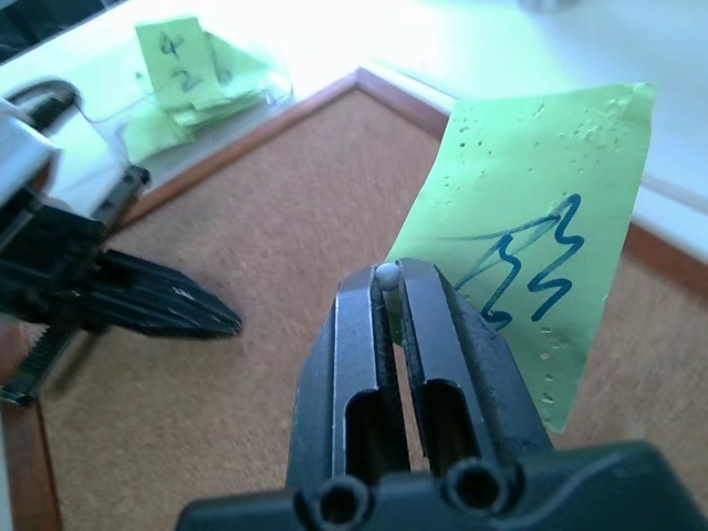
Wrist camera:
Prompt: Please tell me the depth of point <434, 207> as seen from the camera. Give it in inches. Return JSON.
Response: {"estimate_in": 4.8}

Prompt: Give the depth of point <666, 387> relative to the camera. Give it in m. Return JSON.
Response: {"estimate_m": 0.162}

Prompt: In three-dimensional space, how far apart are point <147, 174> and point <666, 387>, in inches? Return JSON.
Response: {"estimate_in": 9.8}

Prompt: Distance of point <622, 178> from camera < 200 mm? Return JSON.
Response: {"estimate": true}

